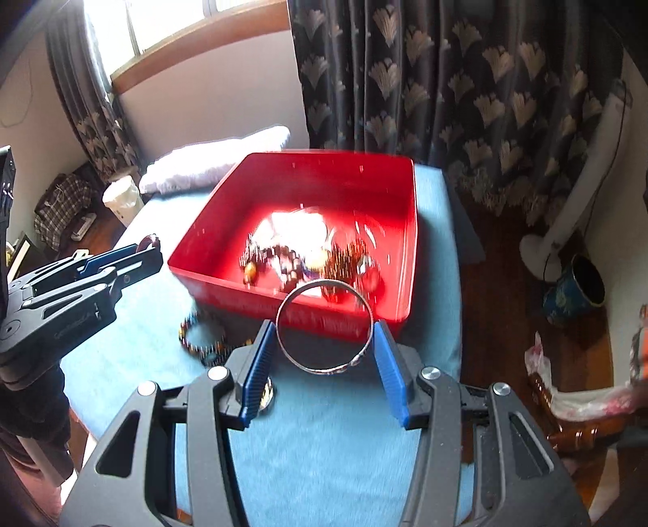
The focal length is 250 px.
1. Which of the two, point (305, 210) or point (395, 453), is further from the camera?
point (305, 210)
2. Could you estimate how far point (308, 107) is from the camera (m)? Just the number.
0.788
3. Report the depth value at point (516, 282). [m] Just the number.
0.798
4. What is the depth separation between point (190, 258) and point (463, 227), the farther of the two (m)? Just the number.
0.191
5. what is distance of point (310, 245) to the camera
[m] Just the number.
0.310
